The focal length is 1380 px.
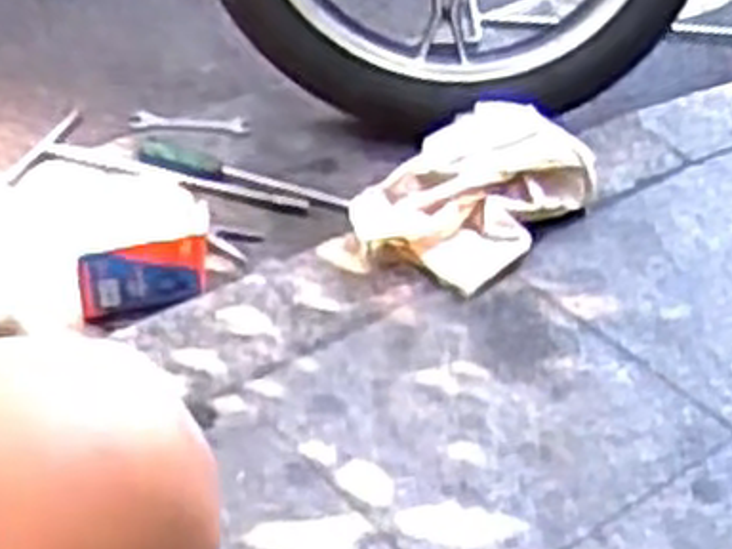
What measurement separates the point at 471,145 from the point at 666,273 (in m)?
0.227

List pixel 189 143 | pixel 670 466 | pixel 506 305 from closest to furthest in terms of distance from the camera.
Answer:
pixel 670 466 → pixel 506 305 → pixel 189 143

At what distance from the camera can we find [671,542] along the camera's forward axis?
1.031 m

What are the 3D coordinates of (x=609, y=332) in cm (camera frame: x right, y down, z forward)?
(21.5, 5.2, 121.2)

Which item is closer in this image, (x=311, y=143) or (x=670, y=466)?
(x=670, y=466)

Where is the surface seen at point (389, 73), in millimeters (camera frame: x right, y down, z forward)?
(27, -226, 1545)

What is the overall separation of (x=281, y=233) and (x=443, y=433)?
1.095 ft

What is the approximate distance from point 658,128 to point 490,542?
0.624m

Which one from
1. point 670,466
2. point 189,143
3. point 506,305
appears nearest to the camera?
point 670,466

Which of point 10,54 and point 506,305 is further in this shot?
point 10,54

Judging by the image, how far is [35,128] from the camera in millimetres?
1482

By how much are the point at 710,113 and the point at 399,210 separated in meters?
0.436

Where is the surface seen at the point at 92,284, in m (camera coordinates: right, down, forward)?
(-0.247, 0.009, 1.274)

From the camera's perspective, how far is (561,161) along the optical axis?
133.0 centimetres

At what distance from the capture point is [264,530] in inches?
40.66

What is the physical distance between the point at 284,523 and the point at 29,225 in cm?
49.1

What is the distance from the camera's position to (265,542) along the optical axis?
3.362 feet

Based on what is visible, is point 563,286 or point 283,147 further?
point 283,147

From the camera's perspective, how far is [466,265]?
1.277 m

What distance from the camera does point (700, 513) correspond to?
1.056 meters

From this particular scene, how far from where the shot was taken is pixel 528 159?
1.322 metres

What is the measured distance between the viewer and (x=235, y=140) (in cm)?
148.9

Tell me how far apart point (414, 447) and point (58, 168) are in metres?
0.536
